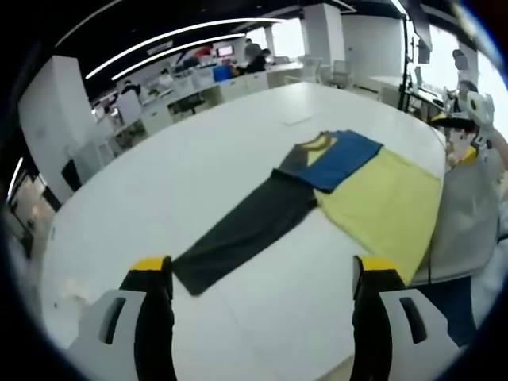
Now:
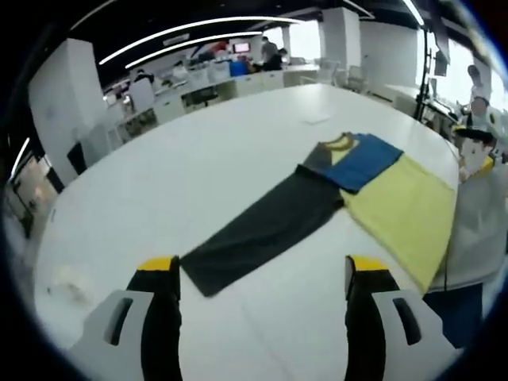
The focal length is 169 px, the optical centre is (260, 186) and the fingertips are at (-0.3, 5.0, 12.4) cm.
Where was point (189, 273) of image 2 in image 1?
[178, 275]
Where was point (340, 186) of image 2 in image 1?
[314, 186]
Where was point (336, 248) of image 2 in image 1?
[311, 247]
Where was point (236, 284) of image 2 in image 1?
[218, 284]
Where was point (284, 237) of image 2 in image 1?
[258, 240]
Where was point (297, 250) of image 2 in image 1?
[271, 251]
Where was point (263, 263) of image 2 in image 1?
[240, 265]
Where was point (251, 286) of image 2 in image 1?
[232, 286]
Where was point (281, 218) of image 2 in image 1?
[257, 221]
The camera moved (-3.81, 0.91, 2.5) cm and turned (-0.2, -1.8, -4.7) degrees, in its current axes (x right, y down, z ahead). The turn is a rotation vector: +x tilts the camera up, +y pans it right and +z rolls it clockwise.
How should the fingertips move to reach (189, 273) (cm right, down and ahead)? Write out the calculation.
Match in image 1: (178, 275)
Lens distortion: too large to triangulate
Depth by eye ≈ 22.8 cm
Right of the camera ≈ -11.5 cm
Down from the camera ≈ 14.2 cm
Offset = (right, down, depth) - fingertips = (-11.5, 14.2, 22.8) - (-0.3, 5.0, 12.4) = (-11.2, 9.2, 10.4) cm
Between the fingers? no
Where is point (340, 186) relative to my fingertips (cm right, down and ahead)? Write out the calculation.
Match in image 1: (314, 186)
Lens distortion: too large to triangulate
Depth by eye ≈ 32.5 cm
Right of the camera ≈ 16.6 cm
Down from the camera ≈ 0.0 cm
Offset = (right, down, depth) - fingertips = (16.6, 0.0, 32.5) - (-0.3, 5.0, 12.4) = (16.9, -5.0, 20.1) cm
Between the fingers? no
